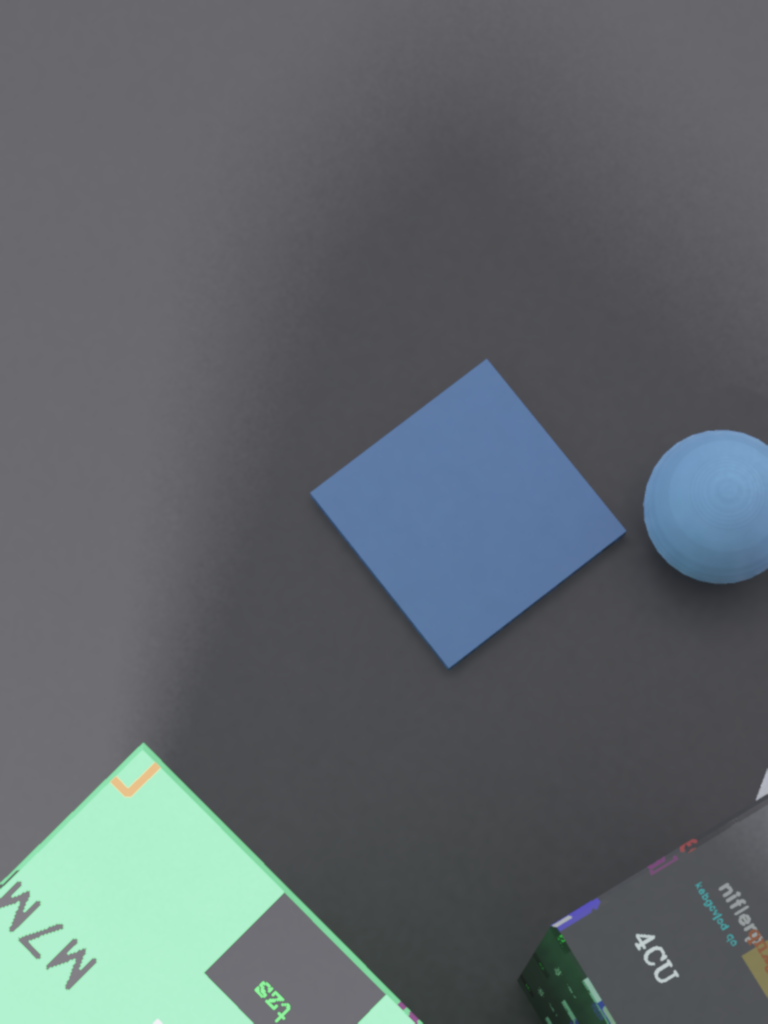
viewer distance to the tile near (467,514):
730mm
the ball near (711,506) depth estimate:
698mm
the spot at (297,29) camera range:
760mm
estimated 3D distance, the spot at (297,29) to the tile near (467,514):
131mm
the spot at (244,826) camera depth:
720mm
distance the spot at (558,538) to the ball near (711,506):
46mm
